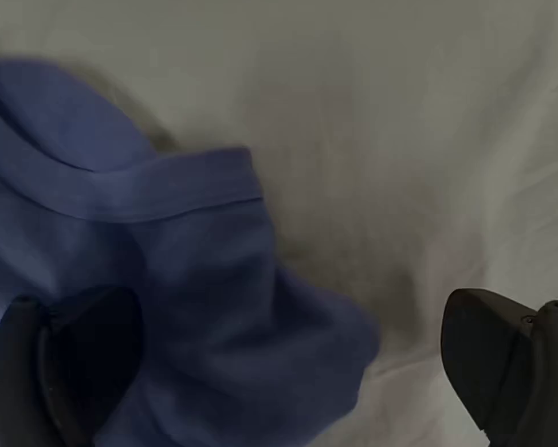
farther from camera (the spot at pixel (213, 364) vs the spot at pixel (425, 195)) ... The spot at pixel (425, 195)
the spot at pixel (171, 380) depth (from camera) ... 83mm
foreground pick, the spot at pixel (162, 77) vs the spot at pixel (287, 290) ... The spot at pixel (287, 290)
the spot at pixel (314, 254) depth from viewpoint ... 120mm
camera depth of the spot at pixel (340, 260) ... 120mm
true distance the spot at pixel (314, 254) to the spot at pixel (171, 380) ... 65mm
